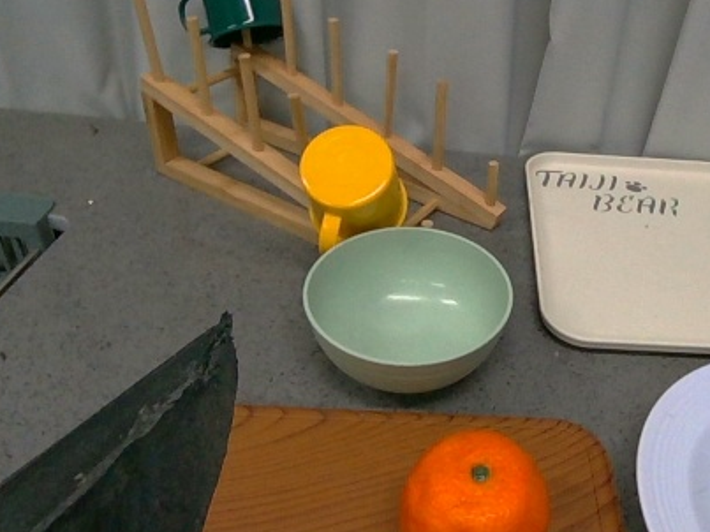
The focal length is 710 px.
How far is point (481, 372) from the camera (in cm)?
48.7
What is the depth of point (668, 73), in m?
0.69
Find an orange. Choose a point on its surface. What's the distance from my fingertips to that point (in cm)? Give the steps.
Where the fingertips would meet: at (531, 352), depth ~ 10.2 cm
Orange: at (474, 518), depth ~ 30.6 cm
Ahead = object depth - fingertip depth = 30.6 - 10.2 = 20.4 cm
Right of the fingertips ~ -0.4 cm
Down from the fingertips ~ 11.0 cm
Straight-line distance = sqrt(ahead**2 + right**2 + down**2) = sqrt(20.4**2 + (-0.4)**2 + 11.0**2) = 23.2 cm
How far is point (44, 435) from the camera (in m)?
0.42
